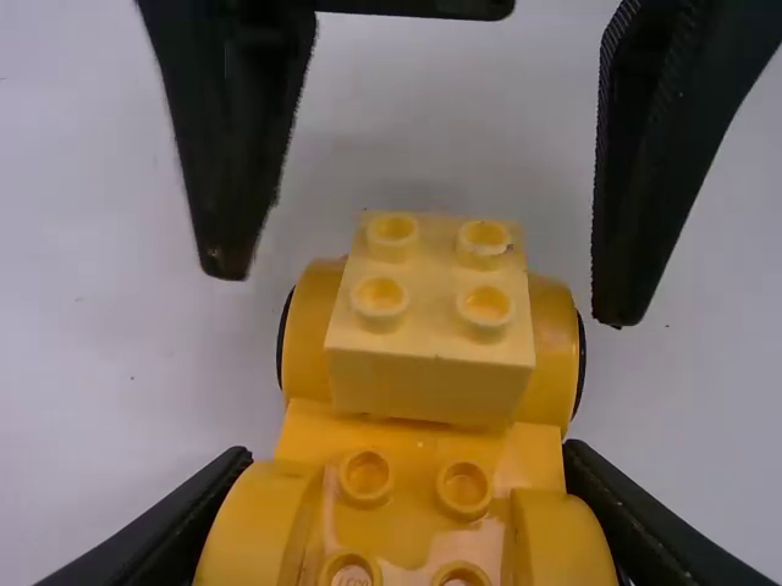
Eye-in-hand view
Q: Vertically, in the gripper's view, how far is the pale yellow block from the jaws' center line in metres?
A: That's 0.036 m up, gripper frame.
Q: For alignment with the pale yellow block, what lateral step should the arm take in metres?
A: About 0.004 m right, I think.
